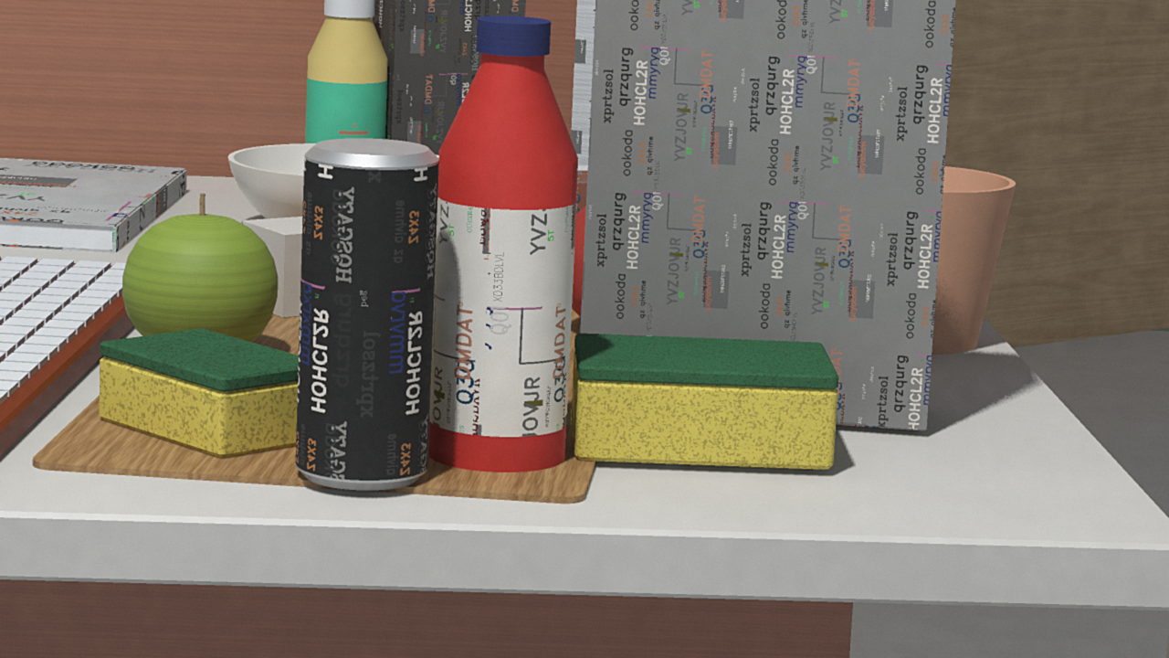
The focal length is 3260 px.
Question: please estimate depth for the sponge at 201,391
A) 2.13 meters B) 5.45 meters C) 3.41 meters D) 1.33 meters
Answer: D) 1.33 meters

Question: Depth of the bottle at 346,76 from the viewer?
A) 1.00 meters B) 1.94 meters C) 3.75 meters
Answer: B) 1.94 meters

Question: What is the distance between the camera and the point at 564,347?
A) 2.69 meters B) 0.66 meters C) 1.34 meters D) 5.43 meters
Answer: C) 1.34 meters

Question: What's the depth of the point at 14,206 in this frame?
A) 3.60 meters B) 1.83 meters
Answer: B) 1.83 meters

Question: what's the real distance the sponge at 201,391 to the bottle at 346,76
A) 0.42 meters B) 0.28 meters C) 0.63 meters D) 0.19 meters
Answer: C) 0.63 meters

Question: Checking: how far is the point at 210,414 from my camera right now?
A) 1.33 meters B) 2.31 meters
Answer: A) 1.33 meters

Question: Compared with the point at 258,282, is the point at 54,514 farther from the camera?
A) Yes B) No
Answer: B) No

Question: What is the depth value of the point at 752,346?
A) 1.40 meters B) 0.78 meters
Answer: A) 1.40 meters

